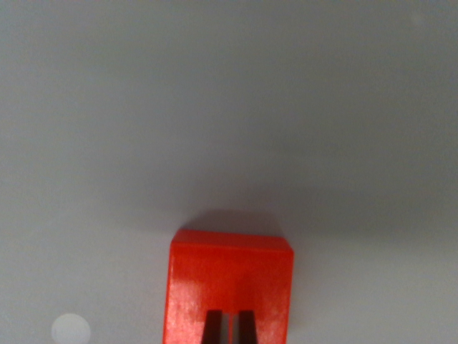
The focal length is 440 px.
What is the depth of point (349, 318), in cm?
17.8
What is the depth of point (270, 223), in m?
0.17
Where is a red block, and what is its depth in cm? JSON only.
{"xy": [232, 274], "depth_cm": 15.5}
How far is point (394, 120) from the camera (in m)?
0.17
